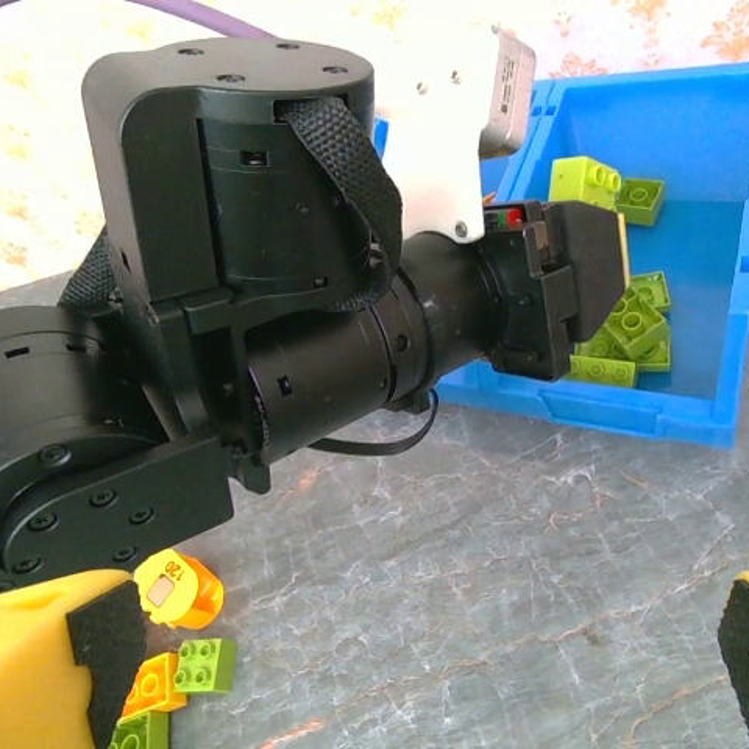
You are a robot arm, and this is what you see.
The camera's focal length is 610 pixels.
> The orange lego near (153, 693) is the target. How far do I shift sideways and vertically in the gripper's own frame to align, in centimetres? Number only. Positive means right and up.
[-18.3, -29.5]
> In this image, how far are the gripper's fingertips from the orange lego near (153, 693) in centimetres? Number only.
39.9
